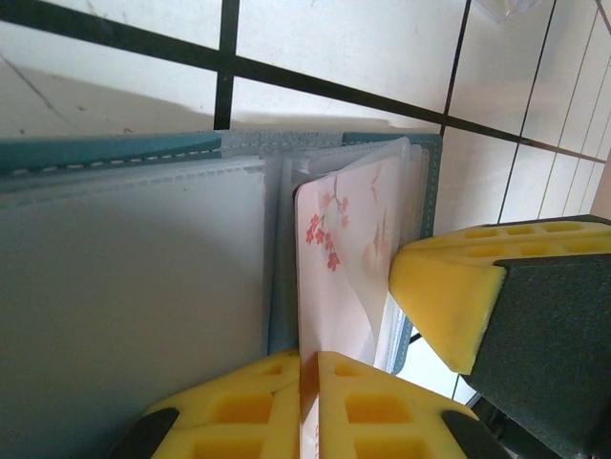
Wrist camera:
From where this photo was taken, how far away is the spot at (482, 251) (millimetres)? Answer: 111 mm, roughly.
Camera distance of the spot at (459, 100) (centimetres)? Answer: Approximately 15.0 cm.
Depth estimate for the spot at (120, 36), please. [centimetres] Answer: Around 6.1 cm.
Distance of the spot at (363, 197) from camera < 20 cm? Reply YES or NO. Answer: YES
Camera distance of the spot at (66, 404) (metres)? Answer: 0.057 m.
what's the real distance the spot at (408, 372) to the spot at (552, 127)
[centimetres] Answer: Approximately 20.0 cm.
